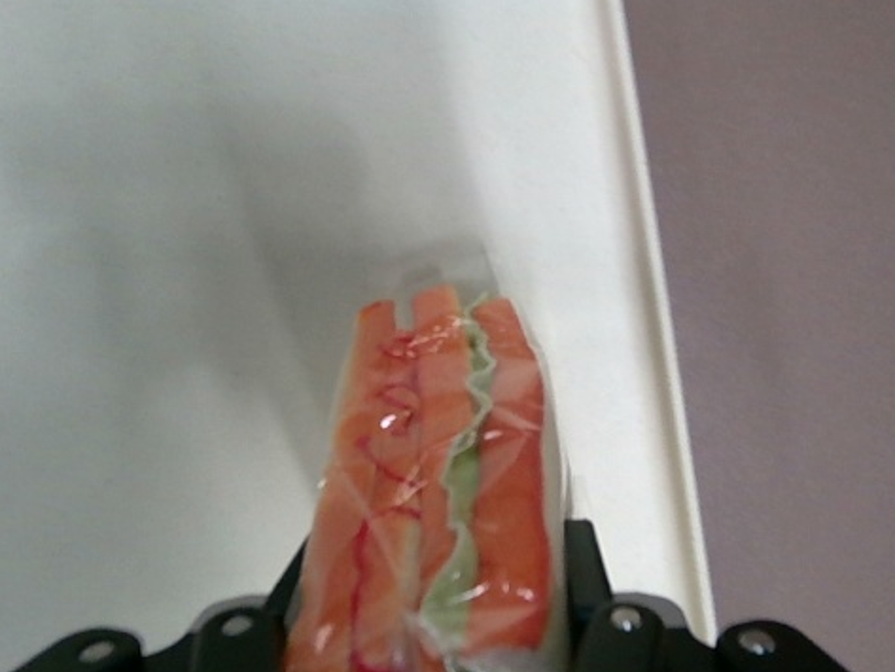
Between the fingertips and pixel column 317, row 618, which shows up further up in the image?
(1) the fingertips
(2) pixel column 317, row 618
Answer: 1
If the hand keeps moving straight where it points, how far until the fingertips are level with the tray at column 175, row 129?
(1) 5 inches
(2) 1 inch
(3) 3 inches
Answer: 3
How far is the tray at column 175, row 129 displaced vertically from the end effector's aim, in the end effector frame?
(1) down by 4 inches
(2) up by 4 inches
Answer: 2
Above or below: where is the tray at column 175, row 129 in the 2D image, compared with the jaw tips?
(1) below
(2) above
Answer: 2
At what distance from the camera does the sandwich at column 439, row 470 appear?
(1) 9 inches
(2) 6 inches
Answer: 2
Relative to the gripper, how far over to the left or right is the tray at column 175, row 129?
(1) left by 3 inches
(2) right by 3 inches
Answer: 1
